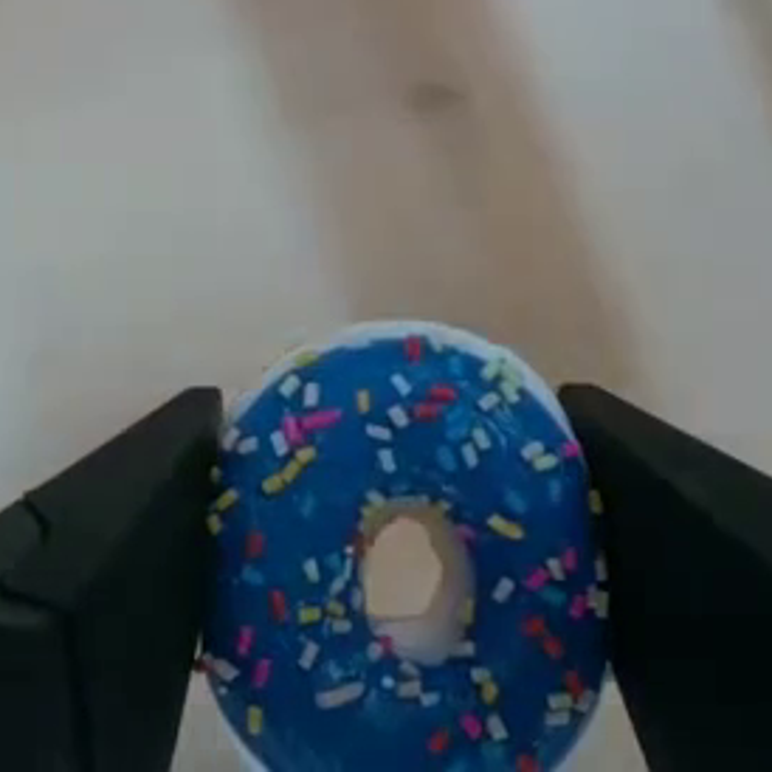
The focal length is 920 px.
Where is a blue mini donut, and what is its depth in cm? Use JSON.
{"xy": [404, 418], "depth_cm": 8.2}
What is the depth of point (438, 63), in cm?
12.7
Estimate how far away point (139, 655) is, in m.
0.07
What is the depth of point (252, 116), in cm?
12.7
